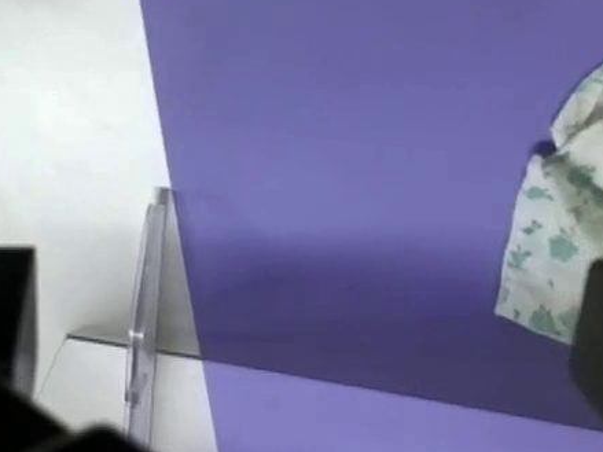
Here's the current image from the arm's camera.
Input: Report the depth value at the spot at pixel 300,155. Roughly is fine.
Output: 519 mm
Input: Report the depth value at the spot at pixel 426,351. Roughly is fine.
Output: 564 mm
Input: Report the depth value at the spot at pixel 113,17. Roughly is fine.
Output: 492 mm
Input: Report the depth value at the spot at pixel 595,198. Roughly is fine.
Output: 491 mm
Input: Report the depth value at the spot at pixel 293,17. Roughly is fine.
Output: 488 mm
Input: Report the depth value at the spot at pixel 268,17. Roughly is fine.
Output: 488 mm
Input: Would the spot at pixel 595,436 be more than 300 mm from the camera in this shot? True or false?
Output: true
Input: Can you estimate how far the spot at pixel 113,17 is from the spot at pixel 595,198? Roughly is fine.
Output: 242 mm
